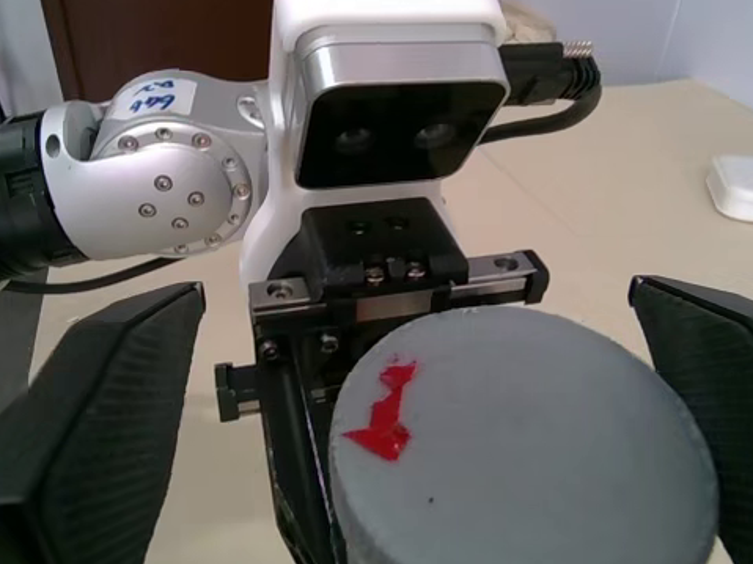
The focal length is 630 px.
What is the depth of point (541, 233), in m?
0.491
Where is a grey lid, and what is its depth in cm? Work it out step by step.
Pixel: (522, 451)
Edges: (329, 464), (712, 464)
Apparent span = 712 − 329 = 383 px
True span ≈ 4.6 cm
Depth = focal length × true span ÷ apparent span = 630 × 4.6 ÷ 383 = 7.6 cm
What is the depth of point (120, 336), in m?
0.073
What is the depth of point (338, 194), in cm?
15.6
